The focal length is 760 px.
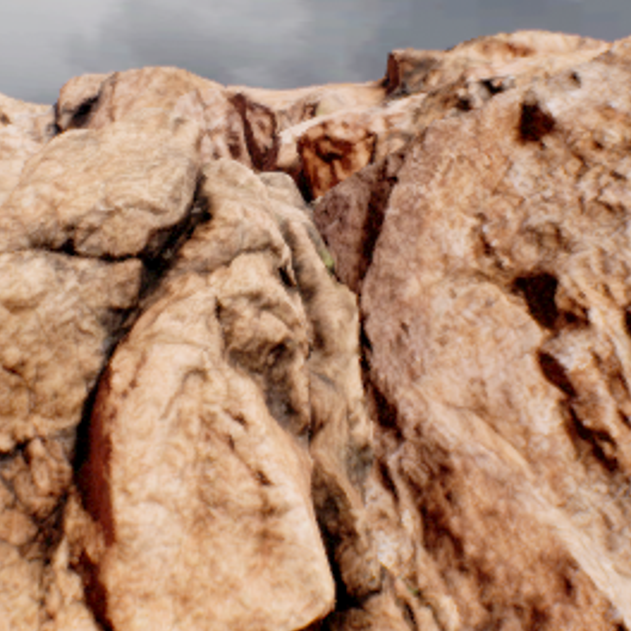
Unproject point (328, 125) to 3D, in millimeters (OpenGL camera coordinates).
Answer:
(1155, 18138, -70251)

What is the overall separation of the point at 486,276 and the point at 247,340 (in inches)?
132

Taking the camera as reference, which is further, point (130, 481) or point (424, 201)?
point (424, 201)

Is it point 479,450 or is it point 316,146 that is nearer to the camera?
point 479,450

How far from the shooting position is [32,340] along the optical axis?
27.0 feet

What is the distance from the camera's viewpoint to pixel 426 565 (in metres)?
8.49

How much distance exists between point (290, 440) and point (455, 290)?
10.2 ft

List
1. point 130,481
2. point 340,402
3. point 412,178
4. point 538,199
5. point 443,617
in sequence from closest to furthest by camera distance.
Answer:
point 130,481 → point 443,617 → point 340,402 → point 538,199 → point 412,178

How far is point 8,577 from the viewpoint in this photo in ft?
24.5

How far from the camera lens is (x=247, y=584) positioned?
6499 millimetres

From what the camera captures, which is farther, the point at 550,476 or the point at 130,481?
the point at 550,476

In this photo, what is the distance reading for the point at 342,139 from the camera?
69597mm

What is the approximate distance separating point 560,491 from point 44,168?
6765 millimetres

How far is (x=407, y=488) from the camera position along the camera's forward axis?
8903 mm

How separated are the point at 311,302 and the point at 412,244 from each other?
4.94 ft

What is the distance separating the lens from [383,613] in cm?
812

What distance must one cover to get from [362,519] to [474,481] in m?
1.25

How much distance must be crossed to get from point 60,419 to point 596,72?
7918 millimetres

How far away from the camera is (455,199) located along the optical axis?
991cm

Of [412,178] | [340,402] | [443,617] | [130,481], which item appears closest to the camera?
[130,481]

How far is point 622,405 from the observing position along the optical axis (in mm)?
8287

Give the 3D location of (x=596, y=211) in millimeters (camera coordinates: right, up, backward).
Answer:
(3256, 1274, -9074)

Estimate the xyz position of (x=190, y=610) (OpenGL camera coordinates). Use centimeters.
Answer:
(-103, -229, -658)
